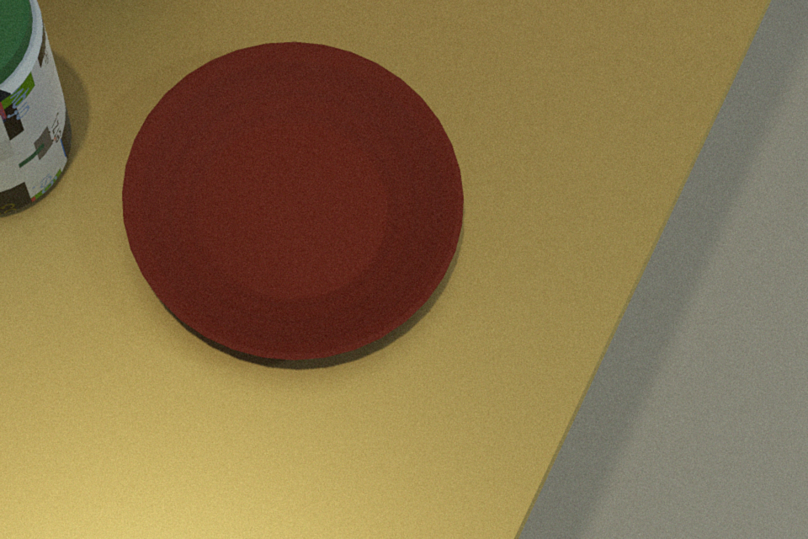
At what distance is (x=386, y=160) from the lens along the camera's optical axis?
0.818m

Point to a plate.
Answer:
(292, 200)

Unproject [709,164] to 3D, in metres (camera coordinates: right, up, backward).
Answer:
(0.348, 0.119, -1.858)

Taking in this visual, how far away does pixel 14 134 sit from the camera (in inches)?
28.53

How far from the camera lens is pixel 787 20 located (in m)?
1.927

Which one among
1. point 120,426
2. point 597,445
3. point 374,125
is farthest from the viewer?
point 597,445

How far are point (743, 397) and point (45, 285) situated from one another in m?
1.128

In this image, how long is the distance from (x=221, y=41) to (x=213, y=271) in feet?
0.417

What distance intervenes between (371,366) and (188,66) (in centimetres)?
18.3

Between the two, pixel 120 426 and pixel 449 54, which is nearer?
pixel 120 426

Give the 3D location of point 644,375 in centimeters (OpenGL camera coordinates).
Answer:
(26.0, -11.4, -177.0)

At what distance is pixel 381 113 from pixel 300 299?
0.104 m

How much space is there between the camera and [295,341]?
772 mm

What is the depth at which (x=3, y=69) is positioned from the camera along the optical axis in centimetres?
67.9

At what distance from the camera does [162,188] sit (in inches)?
31.36

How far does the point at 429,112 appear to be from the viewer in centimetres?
81.1

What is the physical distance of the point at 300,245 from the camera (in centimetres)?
80.3

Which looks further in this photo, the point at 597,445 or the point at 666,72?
the point at 597,445
